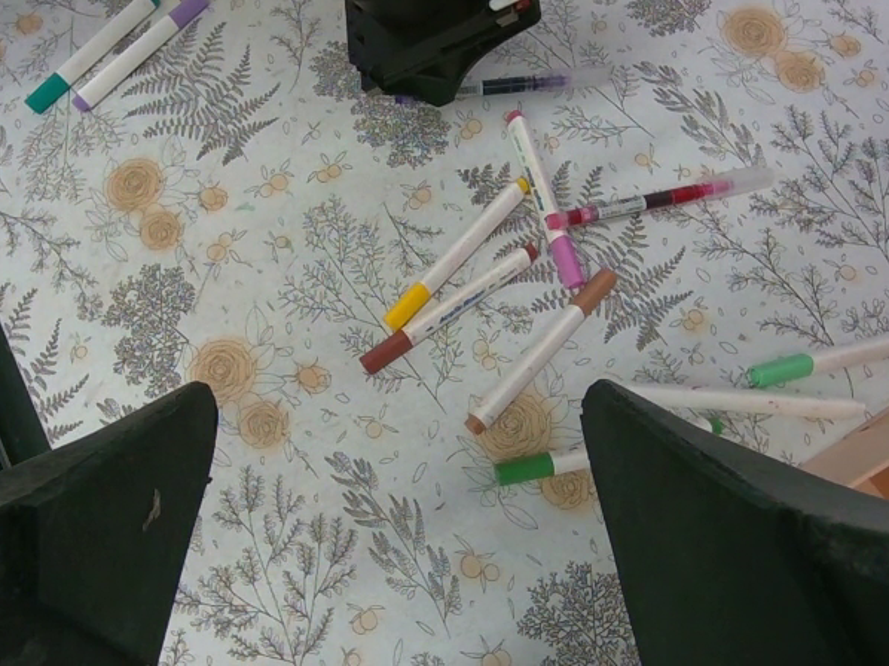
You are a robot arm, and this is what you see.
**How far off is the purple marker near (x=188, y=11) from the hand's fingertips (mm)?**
Approx. 424 millimetres.

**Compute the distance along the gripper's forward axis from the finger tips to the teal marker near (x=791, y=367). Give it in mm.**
Approx. 120 millimetres.

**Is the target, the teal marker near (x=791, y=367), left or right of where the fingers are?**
Right.

